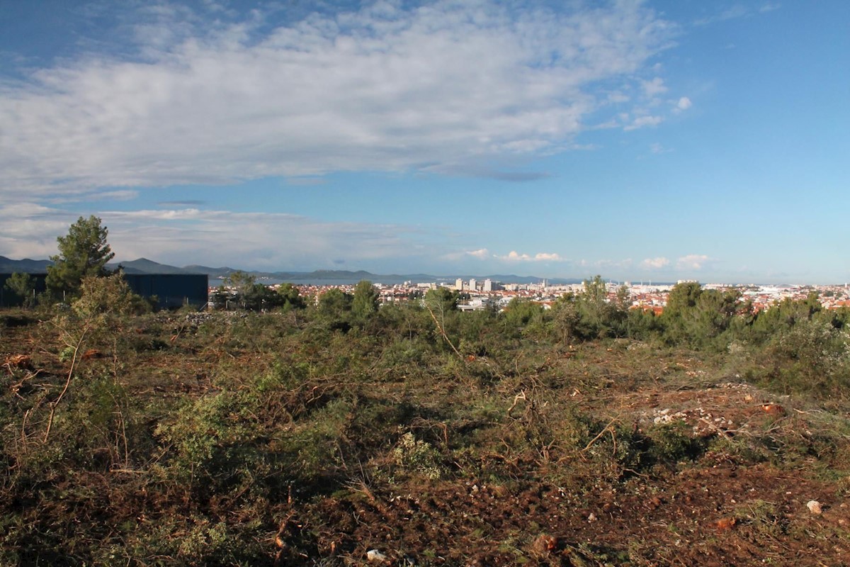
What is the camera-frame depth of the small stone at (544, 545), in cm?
398.6
